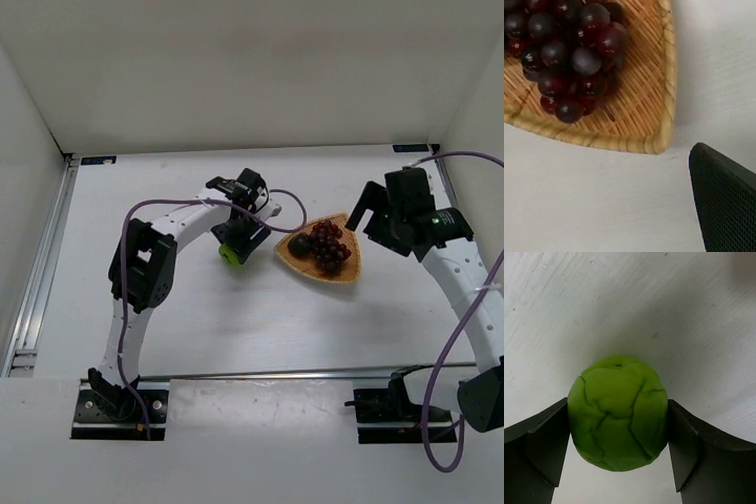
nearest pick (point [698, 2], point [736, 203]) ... Point [736, 203]
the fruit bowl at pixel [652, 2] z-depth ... 297 mm
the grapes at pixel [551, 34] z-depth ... 270 mm
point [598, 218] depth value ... 384 mm
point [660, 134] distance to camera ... 283 mm
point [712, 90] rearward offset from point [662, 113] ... 49 mm
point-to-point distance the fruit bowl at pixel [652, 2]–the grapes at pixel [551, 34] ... 78 mm
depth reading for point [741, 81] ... 329 mm
